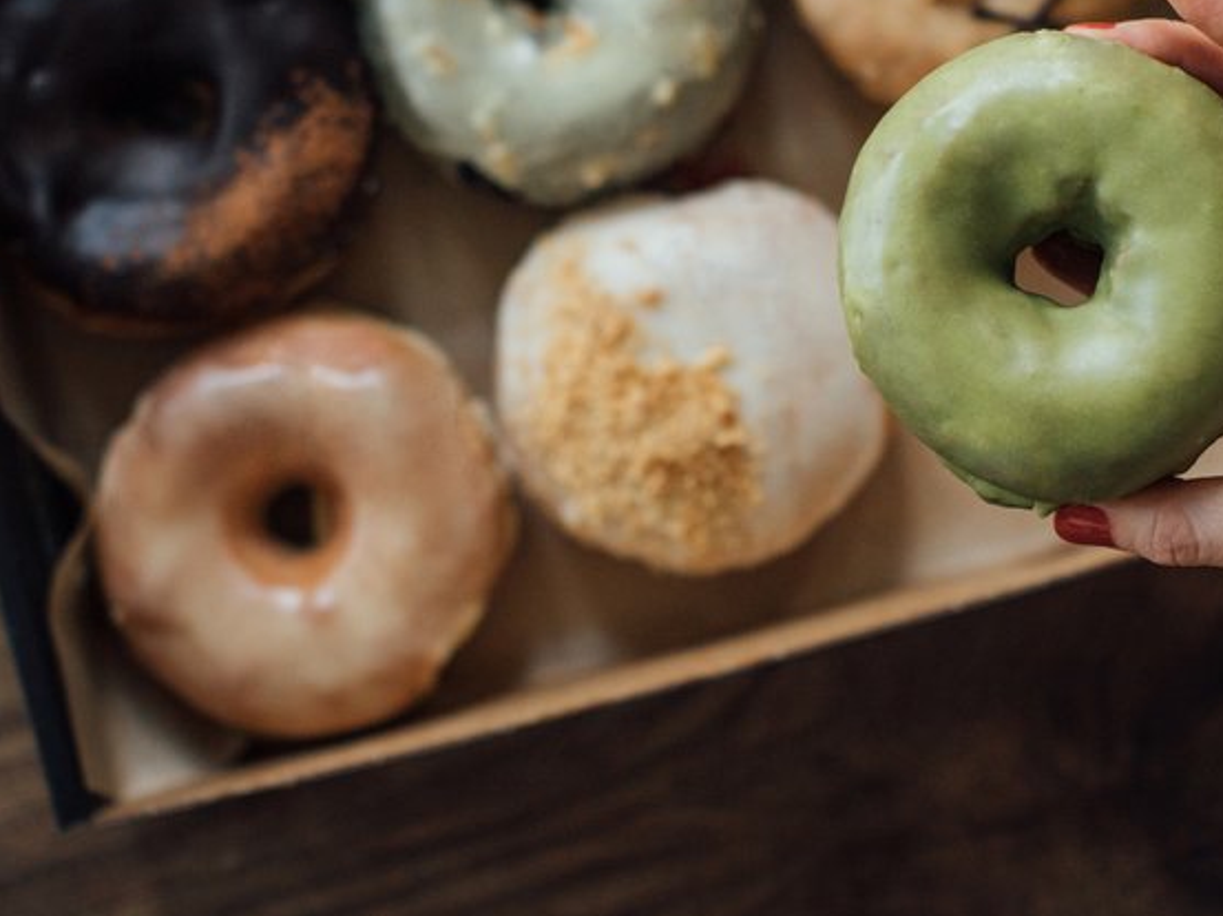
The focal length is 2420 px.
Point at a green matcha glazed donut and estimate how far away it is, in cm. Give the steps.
Position in the image: (1102, 193)
Endpoints: (1014, 38), (1111, 498)
Size in the image = sqrt((1111 - 1014)**2 + (498 - 38)**2) = 470 px
True size ~ 8.5 cm
Depth = focal length * true size / size in the image = 2420 * 8.5 / 470 = 43.8 cm
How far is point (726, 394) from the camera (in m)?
0.58
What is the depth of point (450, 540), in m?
0.59
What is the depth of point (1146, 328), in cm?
43.6
